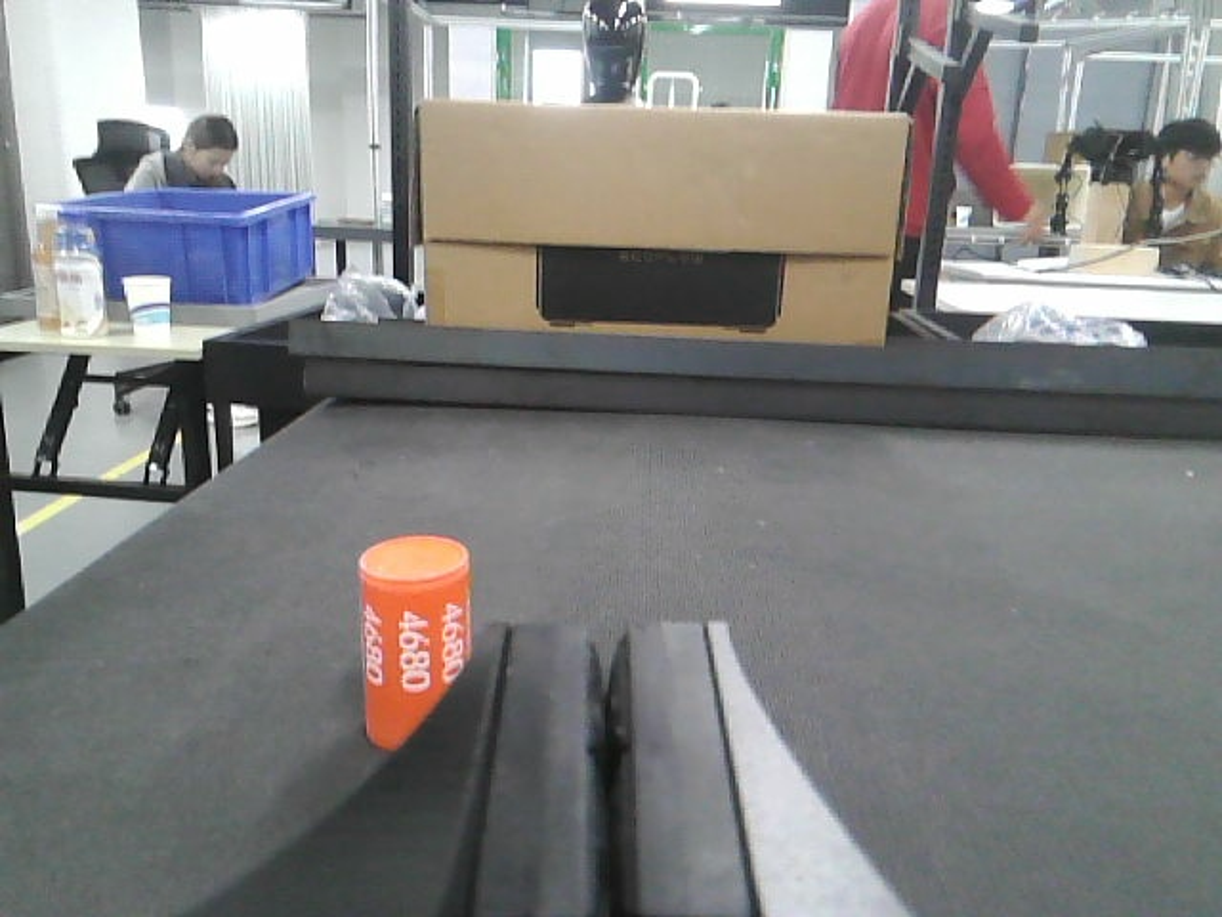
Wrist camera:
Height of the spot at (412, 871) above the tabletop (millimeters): 194
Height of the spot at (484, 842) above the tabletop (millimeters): 193
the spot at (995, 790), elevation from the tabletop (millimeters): 0
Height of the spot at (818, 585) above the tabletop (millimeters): 0
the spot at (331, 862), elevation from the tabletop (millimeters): 193
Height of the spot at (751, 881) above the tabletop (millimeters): 193
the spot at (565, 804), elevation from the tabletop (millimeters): 193
